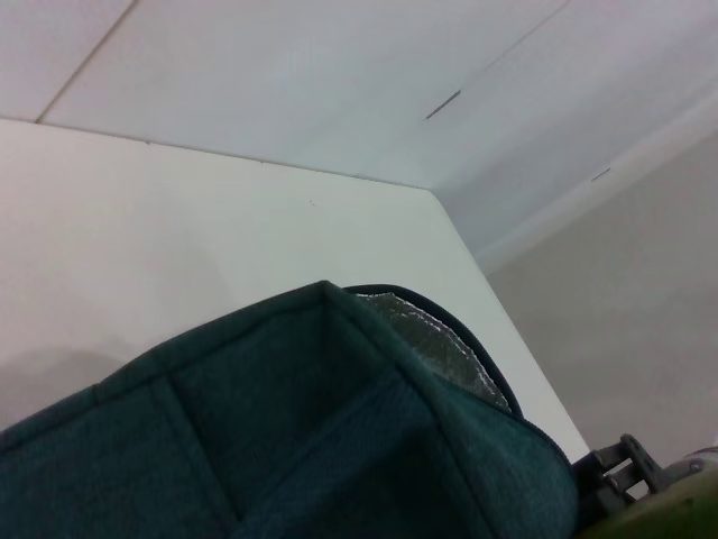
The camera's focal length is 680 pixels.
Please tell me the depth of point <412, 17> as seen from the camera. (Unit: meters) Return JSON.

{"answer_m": 0.516}

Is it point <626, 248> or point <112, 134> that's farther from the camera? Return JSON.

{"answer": "point <626, 248>"}

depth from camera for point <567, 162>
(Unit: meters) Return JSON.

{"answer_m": 1.111}

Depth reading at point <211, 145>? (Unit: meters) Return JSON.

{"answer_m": 0.551}

